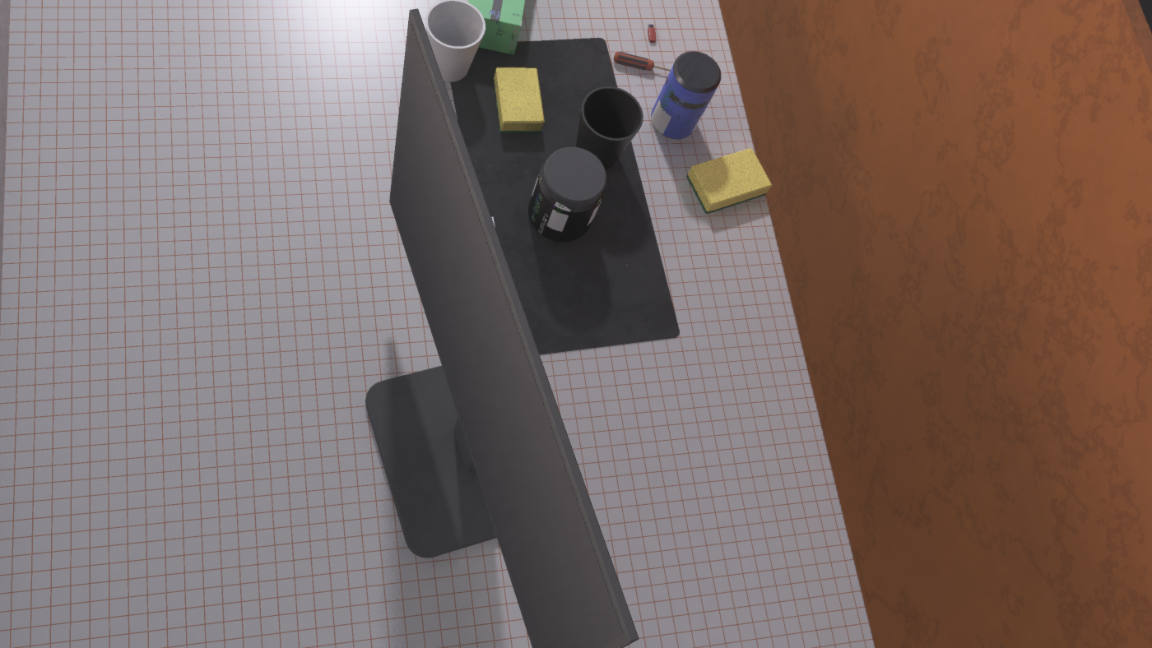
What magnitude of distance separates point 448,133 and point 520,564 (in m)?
0.434

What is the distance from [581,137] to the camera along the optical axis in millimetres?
1494

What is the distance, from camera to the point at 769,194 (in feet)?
6.764

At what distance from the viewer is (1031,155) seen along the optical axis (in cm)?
133.6

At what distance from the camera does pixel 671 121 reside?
1557mm

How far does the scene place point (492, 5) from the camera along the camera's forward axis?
1.541 metres

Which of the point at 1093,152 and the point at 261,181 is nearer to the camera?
the point at 1093,152

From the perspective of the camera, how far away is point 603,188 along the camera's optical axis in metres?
1.415

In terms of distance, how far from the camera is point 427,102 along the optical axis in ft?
3.419

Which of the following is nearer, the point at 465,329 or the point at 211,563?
the point at 465,329

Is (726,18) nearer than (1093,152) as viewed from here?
No

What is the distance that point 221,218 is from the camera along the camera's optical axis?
1415 mm

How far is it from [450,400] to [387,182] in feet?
1.020

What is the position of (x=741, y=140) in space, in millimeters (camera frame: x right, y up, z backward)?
(236, 261, -1619)

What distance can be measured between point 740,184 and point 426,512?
61.8cm

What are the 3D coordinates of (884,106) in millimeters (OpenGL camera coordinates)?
(448, 315, -1651)

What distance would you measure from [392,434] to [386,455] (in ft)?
0.089
